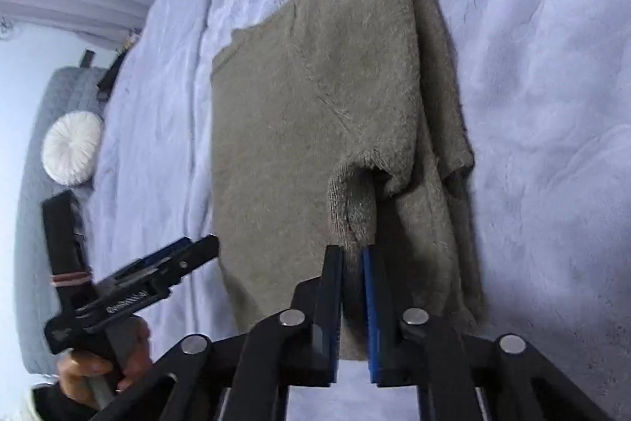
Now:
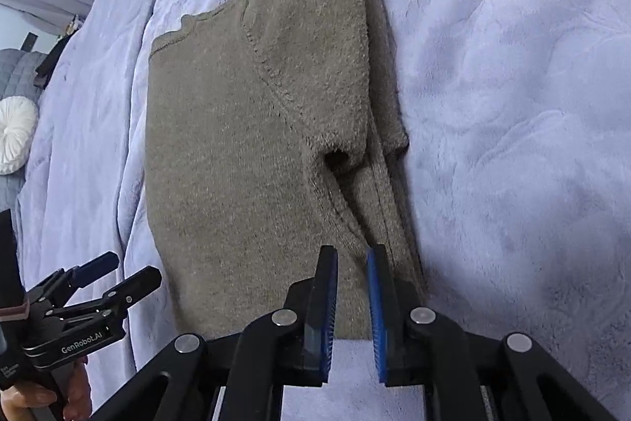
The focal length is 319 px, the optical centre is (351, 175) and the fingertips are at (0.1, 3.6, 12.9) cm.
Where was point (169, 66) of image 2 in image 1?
[228, 84]
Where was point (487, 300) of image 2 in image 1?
[550, 332]
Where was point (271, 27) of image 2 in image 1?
[321, 42]
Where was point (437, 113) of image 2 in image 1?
[504, 129]
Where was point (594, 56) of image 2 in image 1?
out of view
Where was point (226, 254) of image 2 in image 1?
[274, 265]
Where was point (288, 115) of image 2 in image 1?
[348, 134]
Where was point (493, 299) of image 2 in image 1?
[556, 331]
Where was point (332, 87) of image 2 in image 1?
[381, 103]
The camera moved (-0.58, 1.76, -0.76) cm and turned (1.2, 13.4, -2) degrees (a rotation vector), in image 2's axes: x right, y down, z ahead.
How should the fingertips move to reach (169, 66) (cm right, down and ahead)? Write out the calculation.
Same point in image 1: (228, 84)
Lens distortion: too large to triangulate
Depth by eye ≈ 26.1 cm
Right of the camera ≈ -17.7 cm
Down from the camera ≈ -10.6 cm
From the fingertips = (right, down, depth) − fingertips = (-17.7, -10.6, 26.1) − (0.1, 3.6, 12.9) = (-17.8, -14.2, 13.2) cm
Is that point where the fingertips would close? no
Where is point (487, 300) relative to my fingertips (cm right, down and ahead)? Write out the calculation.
Same point in image 1: (550, 332)
Lens distortion: too large to triangulate
Depth by eye ≈ 14.2 cm
Right of the camera ≈ 6.9 cm
Down from the camera ≈ 6.4 cm
From the fingertips = (right, down, depth) − fingertips = (6.9, 6.4, 14.2) − (0.1, 3.6, 12.9) = (6.8, 2.8, 1.3) cm
Is that point where the fingertips would close? no
